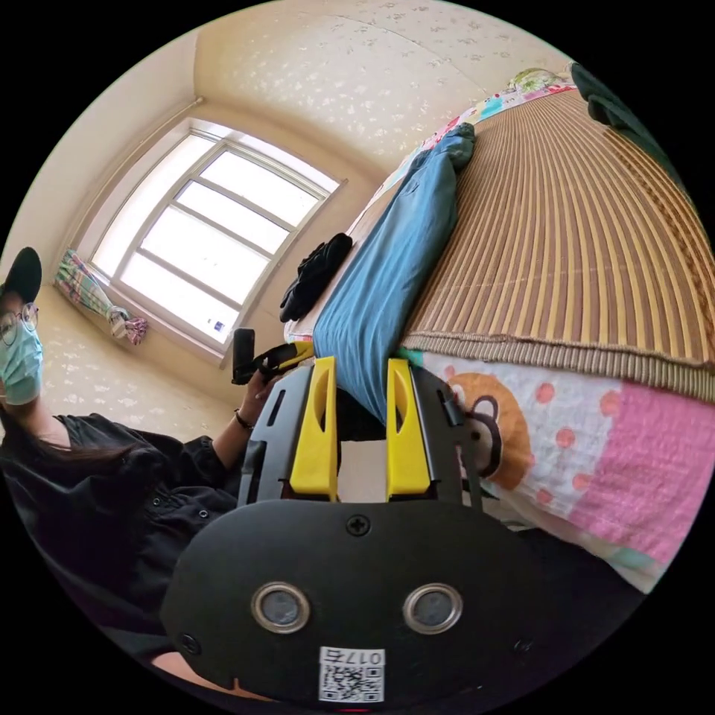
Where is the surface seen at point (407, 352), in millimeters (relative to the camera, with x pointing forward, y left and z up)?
(130, -31, 8)

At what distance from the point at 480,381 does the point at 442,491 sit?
5.2 centimetres

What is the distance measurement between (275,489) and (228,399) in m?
1.44

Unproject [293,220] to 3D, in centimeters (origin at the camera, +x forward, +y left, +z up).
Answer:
(127.5, 47.7, 105.9)

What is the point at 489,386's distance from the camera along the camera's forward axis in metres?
0.08

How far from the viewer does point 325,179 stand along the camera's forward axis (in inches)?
45.68

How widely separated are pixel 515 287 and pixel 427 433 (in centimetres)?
8.1

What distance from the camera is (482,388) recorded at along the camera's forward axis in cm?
8.3

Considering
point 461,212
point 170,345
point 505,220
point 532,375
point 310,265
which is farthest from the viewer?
point 170,345

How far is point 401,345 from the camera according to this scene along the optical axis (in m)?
0.14

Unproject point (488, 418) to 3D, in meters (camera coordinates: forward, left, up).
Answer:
(0.078, -0.056, -0.023)

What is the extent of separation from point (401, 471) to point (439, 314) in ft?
0.30

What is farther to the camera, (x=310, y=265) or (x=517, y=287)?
(x=310, y=265)

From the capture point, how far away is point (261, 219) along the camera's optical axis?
118.1 cm

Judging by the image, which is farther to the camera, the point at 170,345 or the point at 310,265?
the point at 170,345

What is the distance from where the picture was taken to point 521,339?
69mm

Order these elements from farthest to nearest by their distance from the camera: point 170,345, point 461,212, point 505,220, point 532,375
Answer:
point 170,345, point 461,212, point 505,220, point 532,375

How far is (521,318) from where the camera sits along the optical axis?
0.238 ft

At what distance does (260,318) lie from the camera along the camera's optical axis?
1207 mm

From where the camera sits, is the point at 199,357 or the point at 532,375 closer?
the point at 532,375

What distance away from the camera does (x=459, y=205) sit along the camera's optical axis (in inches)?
6.36

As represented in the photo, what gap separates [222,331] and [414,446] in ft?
4.90
